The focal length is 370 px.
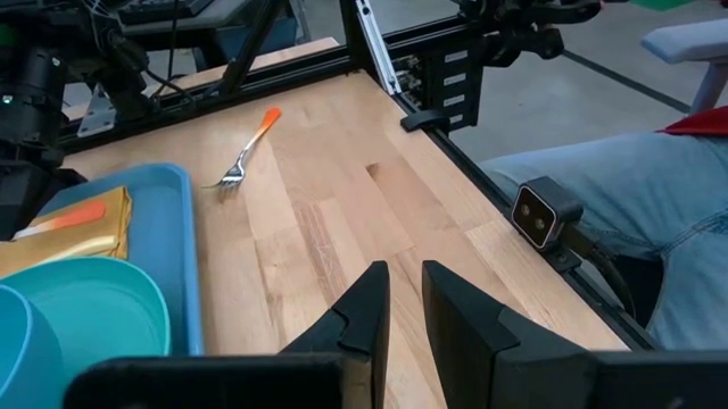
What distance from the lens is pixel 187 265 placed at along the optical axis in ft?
1.051

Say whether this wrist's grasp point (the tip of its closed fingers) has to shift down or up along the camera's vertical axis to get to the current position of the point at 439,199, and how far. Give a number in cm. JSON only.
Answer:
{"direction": "up", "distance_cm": 2.8}

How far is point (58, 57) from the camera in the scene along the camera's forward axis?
16.65 inches

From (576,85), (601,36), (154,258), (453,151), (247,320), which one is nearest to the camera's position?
(247,320)

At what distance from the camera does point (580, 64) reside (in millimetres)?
2105

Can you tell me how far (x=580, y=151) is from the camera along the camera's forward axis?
627 mm

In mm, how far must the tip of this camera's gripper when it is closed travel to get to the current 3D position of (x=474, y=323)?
43

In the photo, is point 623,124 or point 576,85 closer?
point 623,124

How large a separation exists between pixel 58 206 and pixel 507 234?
1.673ft

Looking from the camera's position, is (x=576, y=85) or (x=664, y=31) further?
(x=576, y=85)

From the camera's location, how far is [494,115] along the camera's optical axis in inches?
72.49

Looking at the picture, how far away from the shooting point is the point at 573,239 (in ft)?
0.920

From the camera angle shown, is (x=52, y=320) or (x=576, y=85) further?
(x=576, y=85)

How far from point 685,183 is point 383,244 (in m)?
0.501

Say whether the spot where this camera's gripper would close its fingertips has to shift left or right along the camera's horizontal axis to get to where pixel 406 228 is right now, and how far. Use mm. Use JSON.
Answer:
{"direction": "right", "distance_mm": 27}

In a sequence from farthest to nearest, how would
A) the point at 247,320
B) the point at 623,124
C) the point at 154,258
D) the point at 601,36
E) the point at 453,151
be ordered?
1. the point at 601,36
2. the point at 623,124
3. the point at 453,151
4. the point at 154,258
5. the point at 247,320

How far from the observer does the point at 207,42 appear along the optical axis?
746mm

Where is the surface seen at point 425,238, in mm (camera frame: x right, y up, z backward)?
(54, -27, -338)

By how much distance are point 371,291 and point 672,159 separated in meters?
0.674

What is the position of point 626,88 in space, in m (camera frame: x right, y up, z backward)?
(1.334, 0.620, -1.876)

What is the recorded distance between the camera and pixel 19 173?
0.359 m

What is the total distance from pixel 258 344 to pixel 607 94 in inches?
84.48

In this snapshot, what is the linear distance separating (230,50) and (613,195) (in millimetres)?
751

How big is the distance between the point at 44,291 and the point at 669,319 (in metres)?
0.706

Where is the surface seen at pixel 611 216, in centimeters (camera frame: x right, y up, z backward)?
(37.0, -1.2, -55.3)

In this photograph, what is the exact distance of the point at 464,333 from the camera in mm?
71

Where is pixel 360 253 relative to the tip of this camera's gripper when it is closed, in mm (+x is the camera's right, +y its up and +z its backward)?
(-17, -22, -226)
